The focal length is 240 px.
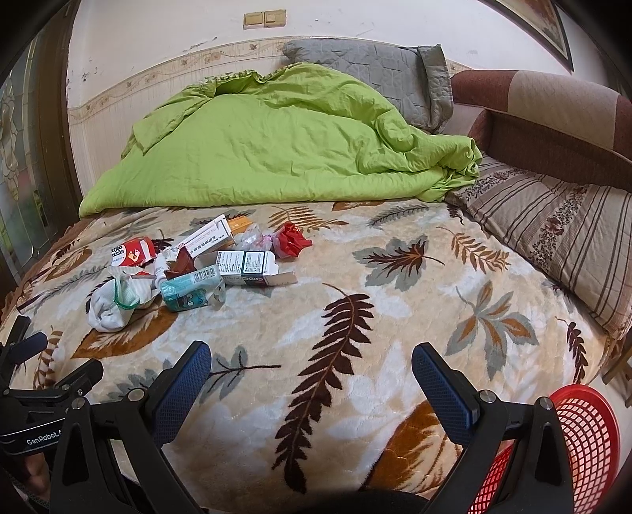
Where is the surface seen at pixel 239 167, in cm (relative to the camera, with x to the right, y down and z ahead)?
(-19.2, -28.1, 57.8)

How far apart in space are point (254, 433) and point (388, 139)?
0.72 m

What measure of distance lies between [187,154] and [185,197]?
0.14 metres

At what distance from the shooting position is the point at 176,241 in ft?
1.42

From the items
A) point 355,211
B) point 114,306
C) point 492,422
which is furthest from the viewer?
point 355,211

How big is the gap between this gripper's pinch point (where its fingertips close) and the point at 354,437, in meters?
0.11

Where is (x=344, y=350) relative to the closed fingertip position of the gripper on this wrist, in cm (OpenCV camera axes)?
(3.1, 4.0, 10.4)

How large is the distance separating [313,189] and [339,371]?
17.47 inches

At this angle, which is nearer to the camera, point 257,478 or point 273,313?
point 257,478

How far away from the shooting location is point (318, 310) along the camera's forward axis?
284 mm

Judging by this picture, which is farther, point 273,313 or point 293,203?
point 293,203

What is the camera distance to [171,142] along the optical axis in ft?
1.81

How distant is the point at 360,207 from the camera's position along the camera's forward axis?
1.786 feet

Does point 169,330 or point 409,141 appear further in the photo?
point 409,141

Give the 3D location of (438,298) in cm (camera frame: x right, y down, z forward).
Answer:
(16.8, 3.4, 29.1)

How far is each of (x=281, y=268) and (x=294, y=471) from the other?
270 millimetres

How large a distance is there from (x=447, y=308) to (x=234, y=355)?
260 mm

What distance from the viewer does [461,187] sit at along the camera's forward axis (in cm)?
54.5

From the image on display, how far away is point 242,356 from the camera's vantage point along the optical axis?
8.93 inches

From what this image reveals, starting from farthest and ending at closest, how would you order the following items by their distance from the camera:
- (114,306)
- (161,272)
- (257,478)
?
(161,272) → (114,306) → (257,478)

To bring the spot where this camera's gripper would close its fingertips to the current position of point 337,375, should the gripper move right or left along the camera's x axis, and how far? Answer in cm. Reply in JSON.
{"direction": "right", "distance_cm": 2.3}

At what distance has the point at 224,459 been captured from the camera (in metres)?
0.15

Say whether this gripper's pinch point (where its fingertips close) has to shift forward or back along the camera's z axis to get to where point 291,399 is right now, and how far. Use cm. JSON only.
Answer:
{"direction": "forward", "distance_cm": 6.2}

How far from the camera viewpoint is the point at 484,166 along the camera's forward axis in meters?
0.56

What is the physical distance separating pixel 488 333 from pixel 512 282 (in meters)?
0.15

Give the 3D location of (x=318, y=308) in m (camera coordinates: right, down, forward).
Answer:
(0.007, 0.041, 0.288)

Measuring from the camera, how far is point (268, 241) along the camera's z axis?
1.165ft
